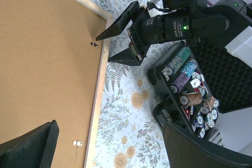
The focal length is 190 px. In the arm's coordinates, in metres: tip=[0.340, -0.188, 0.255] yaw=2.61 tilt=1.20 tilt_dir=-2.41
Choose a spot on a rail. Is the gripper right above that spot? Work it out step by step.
Rail: pixel (97, 111)
Spot straight below the gripper: (28, 133)
Gap right in the image ≈ 0.145 m
Gap up in the image ≈ 0.054 m
Image right, in the arm's axes = (cos(yaw), sin(yaw)) = (cos(2.61), sin(2.61)) = (-0.862, 0.507)
Image up, in the arm's axes = (-sin(yaw), cos(yaw)) = (-0.507, -0.862)
Move = gap right × image right + gap up × image up = 0.145 × (-0.862, 0.507) + 0.054 × (-0.507, -0.862) = (-0.152, 0.027) m
Target = tip + move = (0.340, -0.188) + (-0.152, 0.027) = (0.188, -0.161) m
Length of the move = √((-0.152)² + 0.027²) = 0.154 m
Lined up (within 0.02 m)? 0.154 ≥ 0.02, so no
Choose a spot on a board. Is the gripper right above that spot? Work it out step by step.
Board: pixel (6, 60)
Spot straight below the gripper: (28, 133)
Gap right in the image ≈ -0.050 m
Gap up in the image ≈ 0.126 m
Image right, in the arm's axes = (cos(yaw), sin(yaw)) = (cos(2.61), sin(2.61)) = (-0.862, 0.507)
Image up, in the arm's axes = (-sin(yaw), cos(yaw)) = (-0.507, -0.862)
Move = gap right × image right + gap up × image up = -0.050 × (-0.862, 0.507) + 0.126 × (-0.507, -0.862) = (-0.021, -0.134) m
Target = tip + move = (0.340, -0.188) + (-0.021, -0.134) = (0.319, -0.322) m
Length of the move = √((-0.021)² + (-0.134)²) = 0.136 m
Lined up (within 0.02 m)? 0.136 ≥ 0.02, so no
